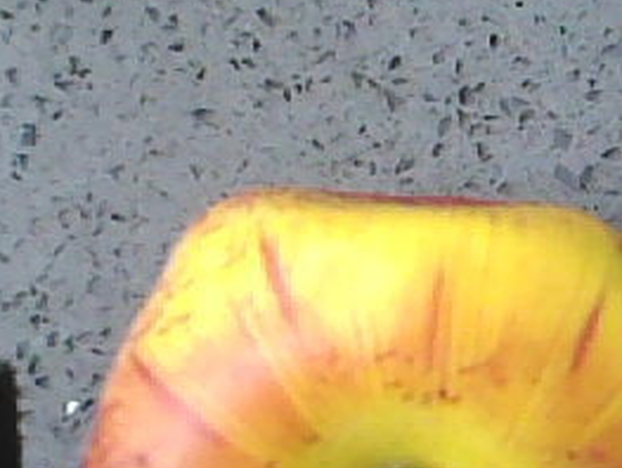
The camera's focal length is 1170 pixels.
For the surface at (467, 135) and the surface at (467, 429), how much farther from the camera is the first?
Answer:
The gap is 0.068 m.
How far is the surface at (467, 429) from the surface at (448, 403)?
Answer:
approx 0.003 m
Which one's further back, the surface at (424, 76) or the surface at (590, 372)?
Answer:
I'd go with the surface at (424, 76).
